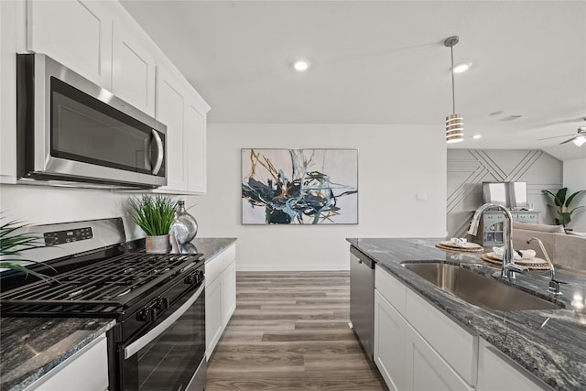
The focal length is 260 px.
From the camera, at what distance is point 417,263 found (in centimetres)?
173

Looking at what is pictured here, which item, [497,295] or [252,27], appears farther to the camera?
[252,27]

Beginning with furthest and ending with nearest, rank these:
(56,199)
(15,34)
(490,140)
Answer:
(490,140) → (56,199) → (15,34)

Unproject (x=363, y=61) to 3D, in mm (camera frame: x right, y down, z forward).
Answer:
(686, -1309, 2537)

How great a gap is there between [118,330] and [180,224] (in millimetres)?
1270

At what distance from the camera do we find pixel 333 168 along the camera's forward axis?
4527 millimetres

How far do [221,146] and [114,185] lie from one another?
10.3 feet

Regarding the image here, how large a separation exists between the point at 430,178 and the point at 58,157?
499cm

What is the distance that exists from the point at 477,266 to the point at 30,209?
7.71ft

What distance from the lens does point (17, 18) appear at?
34.9 inches

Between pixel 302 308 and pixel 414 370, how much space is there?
181 centimetres

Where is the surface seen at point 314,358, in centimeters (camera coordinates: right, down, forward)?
(17, 129, 205)

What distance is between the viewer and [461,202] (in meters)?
7.03

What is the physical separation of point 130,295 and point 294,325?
1.94 m

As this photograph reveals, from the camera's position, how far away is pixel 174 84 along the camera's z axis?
2014 millimetres

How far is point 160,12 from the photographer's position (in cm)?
185

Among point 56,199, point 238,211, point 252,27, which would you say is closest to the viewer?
point 56,199

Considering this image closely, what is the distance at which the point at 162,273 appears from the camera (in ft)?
4.10

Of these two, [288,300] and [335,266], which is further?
[335,266]

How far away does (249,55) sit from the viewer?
2.42 metres

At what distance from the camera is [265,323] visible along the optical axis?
2.58 metres

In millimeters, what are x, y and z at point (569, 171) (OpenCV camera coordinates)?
(7359, -633, 6887)
